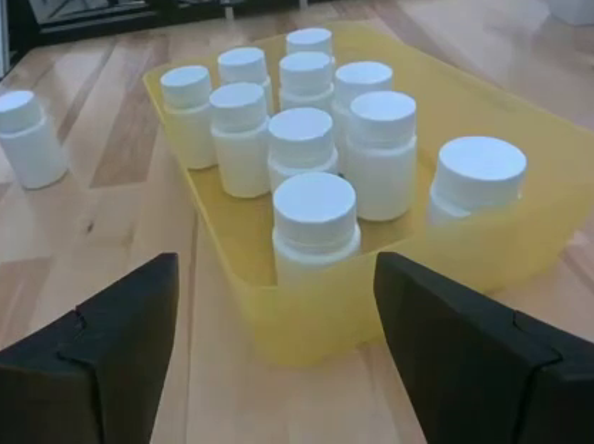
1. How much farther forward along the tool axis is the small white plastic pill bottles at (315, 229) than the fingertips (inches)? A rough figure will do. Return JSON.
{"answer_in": 3}
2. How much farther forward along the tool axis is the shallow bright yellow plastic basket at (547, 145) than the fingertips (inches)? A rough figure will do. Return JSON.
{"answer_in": 5}
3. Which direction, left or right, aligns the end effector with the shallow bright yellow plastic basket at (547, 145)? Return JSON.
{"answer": "right"}
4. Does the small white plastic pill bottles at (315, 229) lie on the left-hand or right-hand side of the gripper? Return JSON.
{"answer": "right"}
